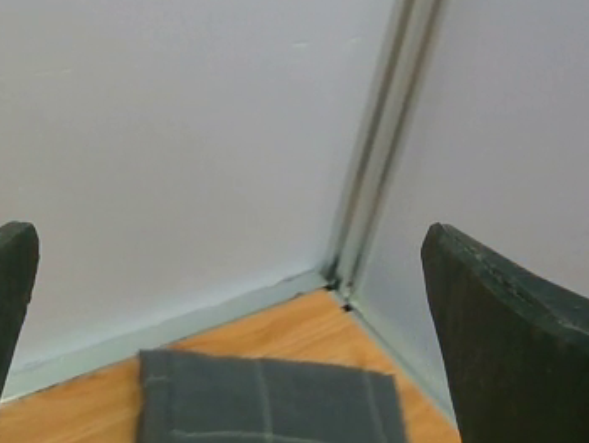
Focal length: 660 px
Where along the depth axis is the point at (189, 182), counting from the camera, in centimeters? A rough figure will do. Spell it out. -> fifty centimetres
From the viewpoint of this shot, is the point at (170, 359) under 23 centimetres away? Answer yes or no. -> no
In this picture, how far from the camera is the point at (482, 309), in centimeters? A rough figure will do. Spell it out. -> twelve centimetres
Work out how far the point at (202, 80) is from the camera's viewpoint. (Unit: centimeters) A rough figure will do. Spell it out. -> forty-five centimetres
